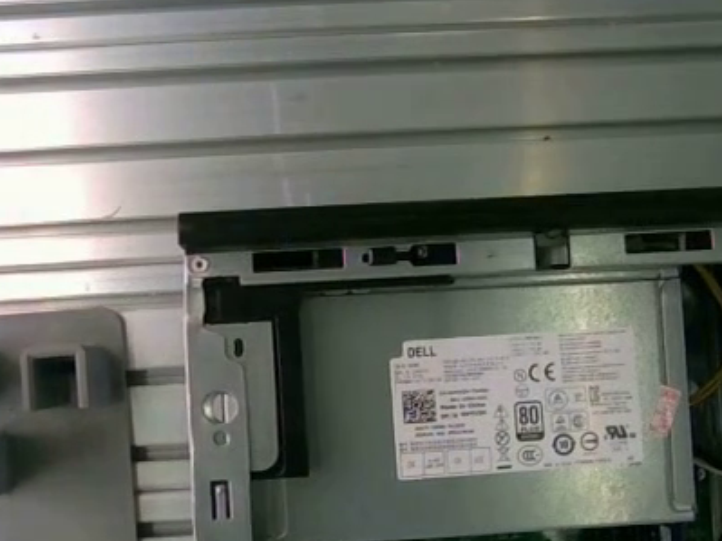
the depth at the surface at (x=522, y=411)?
0.224 metres
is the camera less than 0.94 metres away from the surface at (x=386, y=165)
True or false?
True
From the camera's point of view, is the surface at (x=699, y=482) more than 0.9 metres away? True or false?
False
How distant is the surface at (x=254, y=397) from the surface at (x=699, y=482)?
0.275 metres
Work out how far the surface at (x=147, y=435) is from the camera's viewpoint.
0.358 metres
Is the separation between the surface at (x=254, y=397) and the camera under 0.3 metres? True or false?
True
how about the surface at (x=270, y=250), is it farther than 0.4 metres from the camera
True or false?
False
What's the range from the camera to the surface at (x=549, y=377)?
0.226 metres
